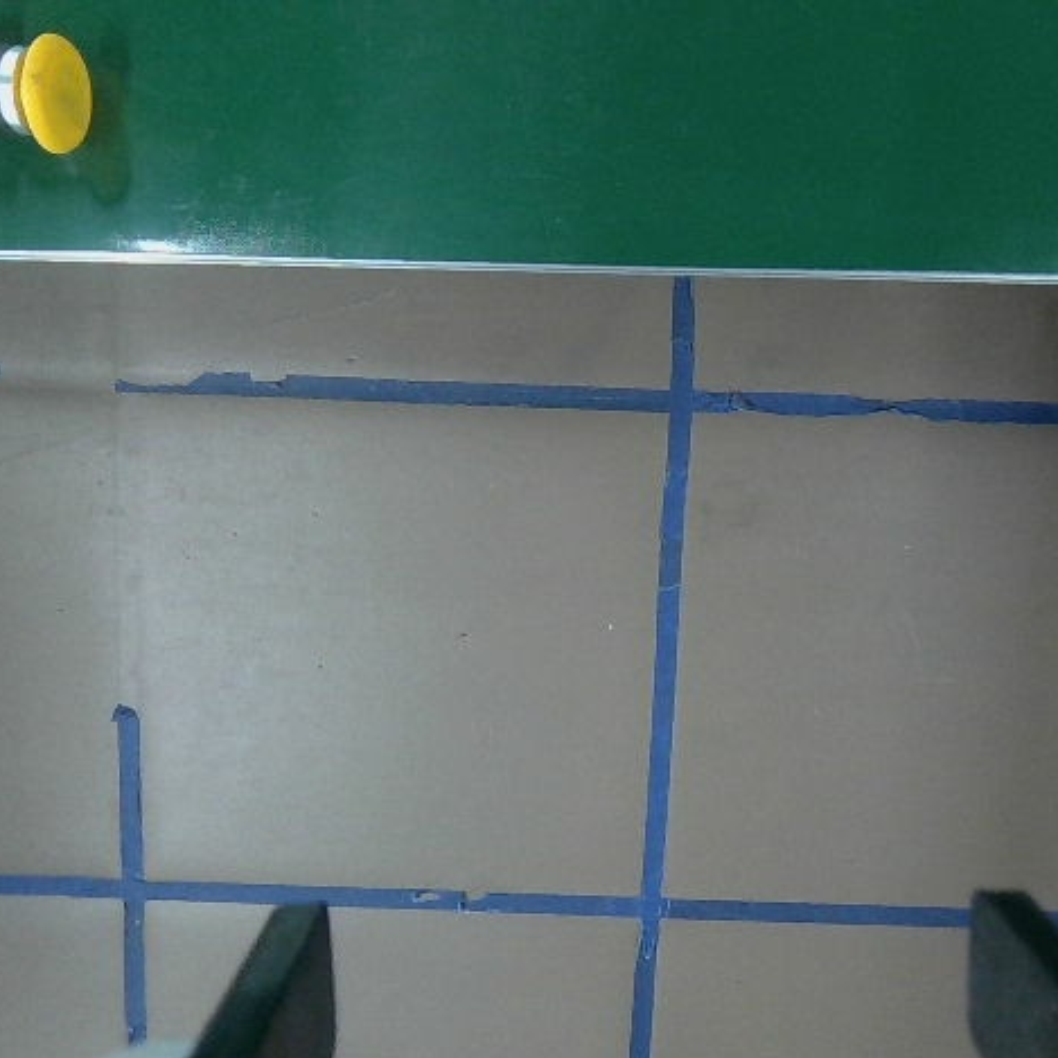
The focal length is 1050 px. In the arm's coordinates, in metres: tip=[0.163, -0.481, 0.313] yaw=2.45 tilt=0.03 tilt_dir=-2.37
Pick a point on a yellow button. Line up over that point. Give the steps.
Yellow button: pixel (53, 66)
Where the gripper would land: (592, 613)
Gap right in the picture ≈ -0.184 m
Gap up in the picture ≈ 0.211 m
Picture right, in the arm's axes = (cos(yaw), sin(yaw)) = (cos(2.45), sin(2.45)) = (-0.770, 0.638)
Picture up, in the arm's axes = (-sin(yaw), cos(yaw)) = (-0.638, -0.770)
Move = gap right × picture right + gap up × picture up = -0.184 × (-0.770, 0.638) + 0.211 × (-0.638, -0.770) = (0.007, -0.280) m
Target = tip + move = (0.163, -0.481) + (0.007, -0.280) = (0.170, -0.761) m
Distance to move = √(0.007² + (-0.280)²) = 0.280 m
Lined up to begin with (within 0.02 m)? 0.280 ≥ 0.02, so no
